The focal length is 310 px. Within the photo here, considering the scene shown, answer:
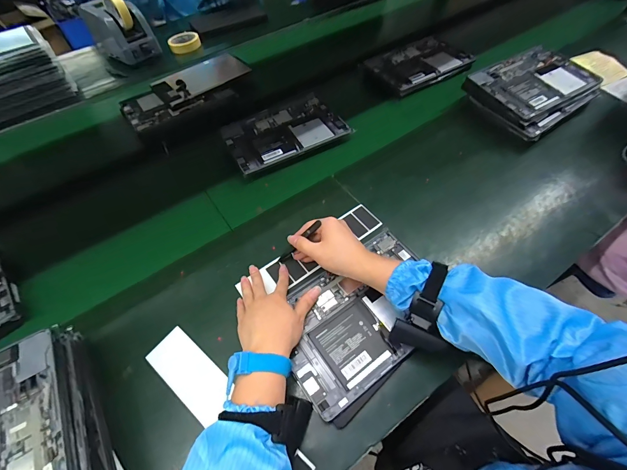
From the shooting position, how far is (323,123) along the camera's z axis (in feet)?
2.244

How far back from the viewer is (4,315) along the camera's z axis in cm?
46.9

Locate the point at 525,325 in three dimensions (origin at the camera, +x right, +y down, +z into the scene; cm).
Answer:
(22.2, 9.5, 32.3)

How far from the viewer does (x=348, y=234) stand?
1.467ft

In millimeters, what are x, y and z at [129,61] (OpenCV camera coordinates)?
(-538, -505, 899)

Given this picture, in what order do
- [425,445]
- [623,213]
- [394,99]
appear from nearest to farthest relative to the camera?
[425,445] < [623,213] < [394,99]

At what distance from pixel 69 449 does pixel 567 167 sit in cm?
87.4

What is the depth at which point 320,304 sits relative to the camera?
0.460m

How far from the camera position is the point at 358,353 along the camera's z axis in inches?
16.70

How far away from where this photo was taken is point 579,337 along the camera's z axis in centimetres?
30.7

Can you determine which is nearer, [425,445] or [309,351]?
[309,351]

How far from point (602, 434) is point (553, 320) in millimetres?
98

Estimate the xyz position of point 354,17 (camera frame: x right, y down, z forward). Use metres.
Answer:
(0.143, -0.764, 1.085)

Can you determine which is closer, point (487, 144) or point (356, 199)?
point (356, 199)

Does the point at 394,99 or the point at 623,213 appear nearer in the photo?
the point at 623,213

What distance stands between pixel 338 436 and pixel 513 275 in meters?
0.359

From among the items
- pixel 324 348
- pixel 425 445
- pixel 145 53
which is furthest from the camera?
pixel 145 53

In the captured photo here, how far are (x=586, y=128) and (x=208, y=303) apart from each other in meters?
0.809

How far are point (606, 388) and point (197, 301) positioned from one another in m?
0.482

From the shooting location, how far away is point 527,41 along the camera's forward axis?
3.876ft

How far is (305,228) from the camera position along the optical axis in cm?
47.2

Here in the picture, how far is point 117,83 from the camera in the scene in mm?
907

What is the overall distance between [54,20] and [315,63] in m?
2.236
